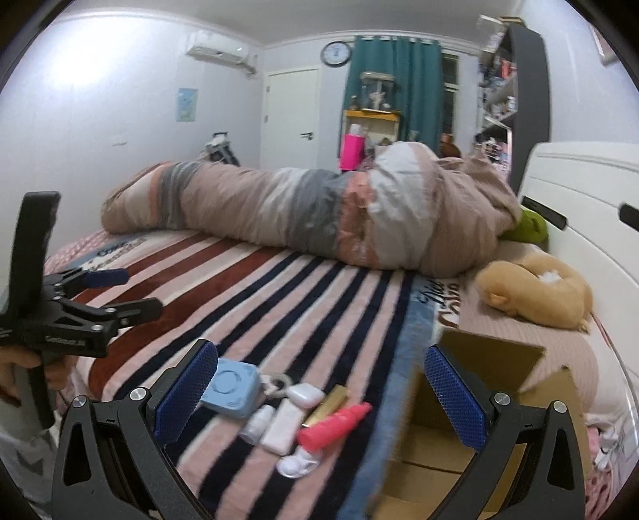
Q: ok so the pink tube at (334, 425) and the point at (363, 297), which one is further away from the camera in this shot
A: The point at (363, 297).
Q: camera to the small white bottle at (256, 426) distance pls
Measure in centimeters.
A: Around 26.2cm.
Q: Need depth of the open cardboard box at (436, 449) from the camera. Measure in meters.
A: Around 0.240m.
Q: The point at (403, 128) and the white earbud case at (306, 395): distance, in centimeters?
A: Around 299.0cm.
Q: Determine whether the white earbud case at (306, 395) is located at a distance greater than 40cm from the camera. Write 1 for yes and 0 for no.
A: 0
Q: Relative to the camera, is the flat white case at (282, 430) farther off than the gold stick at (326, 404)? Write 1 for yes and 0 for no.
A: 0
